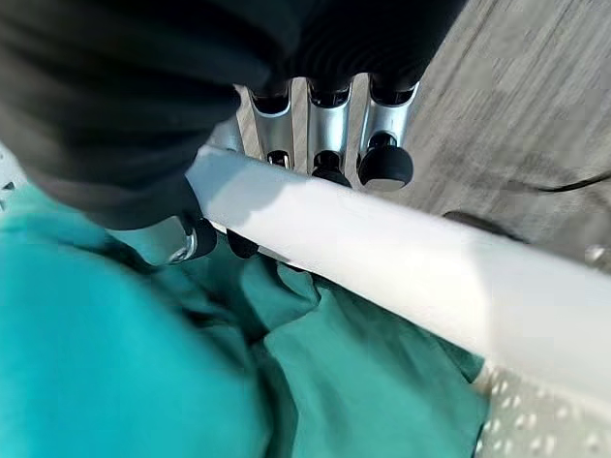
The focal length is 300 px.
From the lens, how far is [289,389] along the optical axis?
121 millimetres

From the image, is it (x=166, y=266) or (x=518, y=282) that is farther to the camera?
(x=166, y=266)

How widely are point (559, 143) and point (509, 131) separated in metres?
0.085

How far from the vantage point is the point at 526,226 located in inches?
23.97

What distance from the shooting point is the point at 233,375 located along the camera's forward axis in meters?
0.108

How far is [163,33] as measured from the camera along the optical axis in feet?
0.131

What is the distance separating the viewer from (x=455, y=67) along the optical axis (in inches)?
27.85

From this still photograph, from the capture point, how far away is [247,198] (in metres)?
0.095

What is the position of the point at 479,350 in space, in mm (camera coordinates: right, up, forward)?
(42, -30, 76)

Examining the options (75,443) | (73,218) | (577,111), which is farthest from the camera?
(577,111)

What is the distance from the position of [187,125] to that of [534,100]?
766 mm

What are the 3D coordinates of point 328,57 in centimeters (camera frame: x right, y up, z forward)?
(0.5, 3.7, 6.9)

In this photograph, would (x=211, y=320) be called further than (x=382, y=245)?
Yes

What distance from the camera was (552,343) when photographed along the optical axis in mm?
65

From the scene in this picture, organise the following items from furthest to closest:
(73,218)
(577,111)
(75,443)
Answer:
(577,111) > (73,218) > (75,443)

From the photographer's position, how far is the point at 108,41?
0.125 feet

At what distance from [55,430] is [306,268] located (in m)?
0.070

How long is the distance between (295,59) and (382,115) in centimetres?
5.0

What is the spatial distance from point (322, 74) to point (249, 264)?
0.084m

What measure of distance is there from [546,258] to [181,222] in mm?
92

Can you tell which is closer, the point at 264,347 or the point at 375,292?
the point at 375,292

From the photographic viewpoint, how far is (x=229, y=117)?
0.203ft

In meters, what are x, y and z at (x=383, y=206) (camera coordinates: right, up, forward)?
(0.021, 0.006, 0.085)
